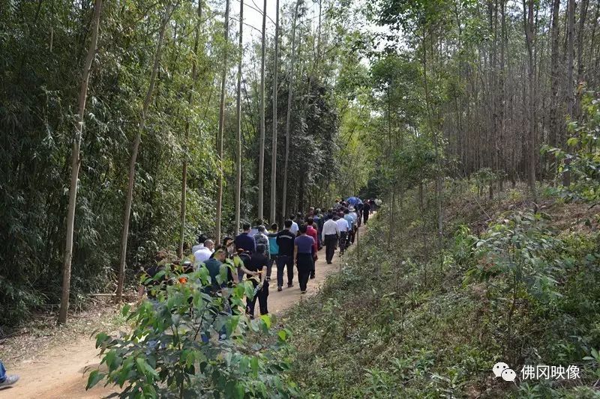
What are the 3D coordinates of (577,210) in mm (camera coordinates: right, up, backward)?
(4099, -166, -7012)

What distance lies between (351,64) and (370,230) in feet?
21.0

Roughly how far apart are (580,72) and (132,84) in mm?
9610

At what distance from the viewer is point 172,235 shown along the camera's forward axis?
40.3ft

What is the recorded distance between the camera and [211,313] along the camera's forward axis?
268 centimetres

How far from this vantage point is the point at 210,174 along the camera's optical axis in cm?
1497

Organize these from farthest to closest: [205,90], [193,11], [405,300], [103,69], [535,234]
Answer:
[205,90]
[193,11]
[103,69]
[405,300]
[535,234]

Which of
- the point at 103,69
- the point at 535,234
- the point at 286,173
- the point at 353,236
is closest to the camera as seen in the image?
the point at 535,234

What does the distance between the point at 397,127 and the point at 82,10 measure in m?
8.86

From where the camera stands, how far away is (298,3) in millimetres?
20906

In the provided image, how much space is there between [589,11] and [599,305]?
1156 cm

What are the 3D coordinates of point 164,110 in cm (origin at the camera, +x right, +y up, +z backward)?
(-315, 208, -1105)

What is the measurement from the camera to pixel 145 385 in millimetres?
2271

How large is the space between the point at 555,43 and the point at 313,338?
267 inches

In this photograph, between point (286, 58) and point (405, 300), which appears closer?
point (405, 300)

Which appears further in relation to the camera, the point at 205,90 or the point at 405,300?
the point at 205,90

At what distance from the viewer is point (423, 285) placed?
680 centimetres

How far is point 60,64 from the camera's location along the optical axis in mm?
8328

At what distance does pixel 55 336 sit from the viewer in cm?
759

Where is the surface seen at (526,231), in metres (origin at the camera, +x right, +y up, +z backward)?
(1.81, -0.26, -3.80)

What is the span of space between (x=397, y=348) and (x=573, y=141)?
103 inches

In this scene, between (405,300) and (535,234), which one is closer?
(535,234)

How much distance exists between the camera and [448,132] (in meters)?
19.8
